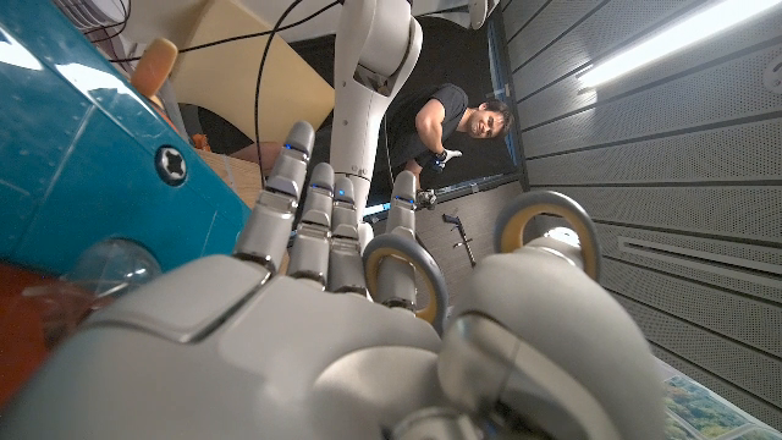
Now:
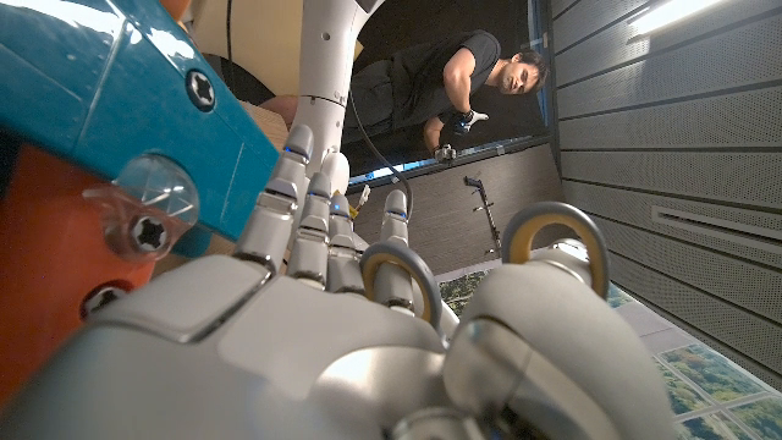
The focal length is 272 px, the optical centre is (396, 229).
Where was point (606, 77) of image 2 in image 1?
[564, 122]
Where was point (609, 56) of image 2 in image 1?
[564, 104]
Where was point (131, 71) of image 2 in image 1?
[93, 157]
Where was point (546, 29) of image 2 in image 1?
[507, 81]
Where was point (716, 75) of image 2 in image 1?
[655, 120]
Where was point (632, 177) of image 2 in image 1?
[597, 210]
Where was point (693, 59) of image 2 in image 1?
[635, 107]
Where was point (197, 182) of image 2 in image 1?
[161, 261]
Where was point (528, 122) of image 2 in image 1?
[498, 162]
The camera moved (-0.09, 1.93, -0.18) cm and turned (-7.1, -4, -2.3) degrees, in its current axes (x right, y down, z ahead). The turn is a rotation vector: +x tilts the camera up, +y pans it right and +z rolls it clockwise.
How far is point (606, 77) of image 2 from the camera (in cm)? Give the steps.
Match in image 1: (564, 122)
Lens distortion: small, but non-square pixels can throw off triangulation
Depth ≈ 151.2 cm
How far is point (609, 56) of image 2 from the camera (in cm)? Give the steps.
Match in image 1: (564, 104)
Lens distortion: small, but non-square pixels can throw off triangulation
Depth ≈ 147.0 cm
